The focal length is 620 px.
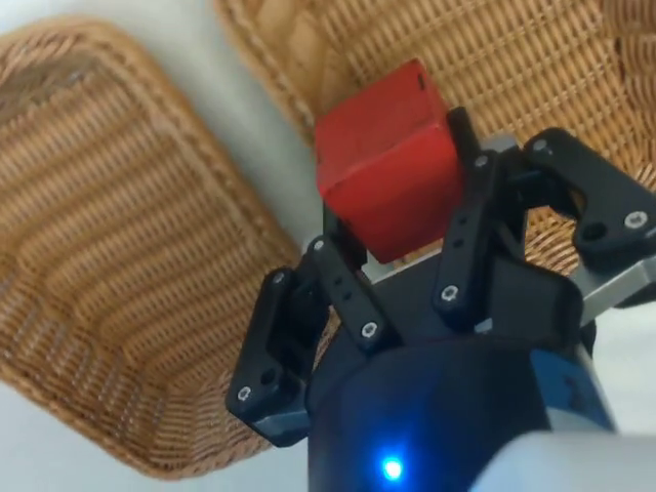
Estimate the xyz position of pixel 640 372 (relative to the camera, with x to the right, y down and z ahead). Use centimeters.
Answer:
(26.1, 9.8, 53.1)

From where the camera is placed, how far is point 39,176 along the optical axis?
354 millimetres

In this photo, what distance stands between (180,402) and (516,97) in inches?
12.56

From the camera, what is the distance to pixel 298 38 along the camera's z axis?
0.293 metres

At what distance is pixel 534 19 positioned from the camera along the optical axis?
0.325 meters

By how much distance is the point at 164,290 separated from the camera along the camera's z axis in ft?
1.359

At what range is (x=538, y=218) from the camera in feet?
1.354

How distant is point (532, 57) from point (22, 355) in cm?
34.2

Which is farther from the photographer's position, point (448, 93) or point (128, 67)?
point (448, 93)

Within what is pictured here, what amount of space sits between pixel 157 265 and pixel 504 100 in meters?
0.234

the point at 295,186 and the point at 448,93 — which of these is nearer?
the point at 448,93

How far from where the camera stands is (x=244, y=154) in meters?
0.361

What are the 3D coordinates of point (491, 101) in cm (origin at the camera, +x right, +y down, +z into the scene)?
(9.0, -8.6, 34.8)

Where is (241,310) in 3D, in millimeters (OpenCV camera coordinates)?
(-61, 37, 430)

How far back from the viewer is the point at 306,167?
14.54 inches

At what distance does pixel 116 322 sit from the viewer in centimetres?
42.7

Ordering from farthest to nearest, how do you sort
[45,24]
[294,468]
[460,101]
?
[294,468], [460,101], [45,24]

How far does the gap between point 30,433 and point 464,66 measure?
433mm

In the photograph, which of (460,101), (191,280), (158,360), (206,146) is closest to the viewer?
(206,146)

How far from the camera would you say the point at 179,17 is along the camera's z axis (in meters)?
0.310

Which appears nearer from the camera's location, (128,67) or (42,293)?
(128,67)

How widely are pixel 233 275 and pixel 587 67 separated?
0.245 m

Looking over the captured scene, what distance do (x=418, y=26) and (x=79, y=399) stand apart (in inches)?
12.22
